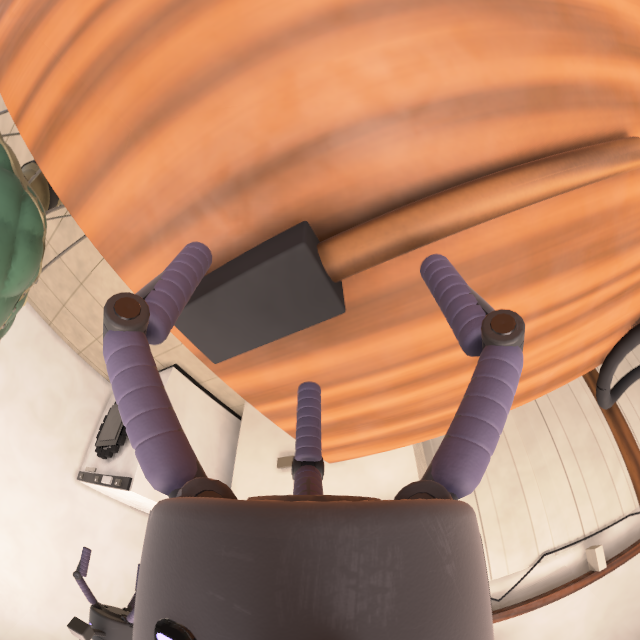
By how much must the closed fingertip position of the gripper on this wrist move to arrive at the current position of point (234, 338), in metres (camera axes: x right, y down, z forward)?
(-0.045, 0.014, 0.020)

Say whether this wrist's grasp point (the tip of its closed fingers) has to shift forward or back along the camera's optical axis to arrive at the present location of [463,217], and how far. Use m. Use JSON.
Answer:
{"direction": "back", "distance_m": 0.018}

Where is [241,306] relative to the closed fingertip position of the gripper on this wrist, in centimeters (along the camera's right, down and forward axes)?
(-3.6, -0.3, 0.6)

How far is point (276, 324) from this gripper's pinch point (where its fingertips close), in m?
0.025

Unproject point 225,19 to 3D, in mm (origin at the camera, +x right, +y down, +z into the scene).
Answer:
(-42, -133, 67)

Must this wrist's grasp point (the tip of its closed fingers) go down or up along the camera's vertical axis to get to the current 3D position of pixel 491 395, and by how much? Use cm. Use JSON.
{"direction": "down", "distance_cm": 2.2}

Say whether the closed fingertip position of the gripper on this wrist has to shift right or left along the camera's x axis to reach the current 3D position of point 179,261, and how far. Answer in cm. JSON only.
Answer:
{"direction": "left", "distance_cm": 4.8}

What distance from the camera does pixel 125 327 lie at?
0.060 meters

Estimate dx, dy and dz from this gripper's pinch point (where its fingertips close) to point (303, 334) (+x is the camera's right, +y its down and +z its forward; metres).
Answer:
(-0.008, 0.014, 0.061)

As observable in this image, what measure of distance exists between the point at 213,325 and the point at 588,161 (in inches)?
9.04

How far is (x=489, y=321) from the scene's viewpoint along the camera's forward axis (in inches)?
2.82

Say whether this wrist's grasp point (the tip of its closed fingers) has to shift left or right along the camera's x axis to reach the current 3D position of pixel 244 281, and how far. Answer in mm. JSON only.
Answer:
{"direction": "left", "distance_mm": 32}

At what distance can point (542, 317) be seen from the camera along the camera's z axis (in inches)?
7.18

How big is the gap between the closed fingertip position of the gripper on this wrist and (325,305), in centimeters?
0.9

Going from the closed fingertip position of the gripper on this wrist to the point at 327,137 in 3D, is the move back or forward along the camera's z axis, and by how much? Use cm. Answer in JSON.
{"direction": "back", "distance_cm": 2.0}

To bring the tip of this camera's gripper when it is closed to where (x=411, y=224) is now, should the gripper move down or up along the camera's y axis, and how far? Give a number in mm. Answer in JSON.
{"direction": "up", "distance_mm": 39}

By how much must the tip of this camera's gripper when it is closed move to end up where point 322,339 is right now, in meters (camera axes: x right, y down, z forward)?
(0.005, 0.017, 0.064)

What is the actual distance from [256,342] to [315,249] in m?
0.061

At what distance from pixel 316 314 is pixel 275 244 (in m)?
0.040

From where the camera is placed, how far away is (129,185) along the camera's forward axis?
0.117m
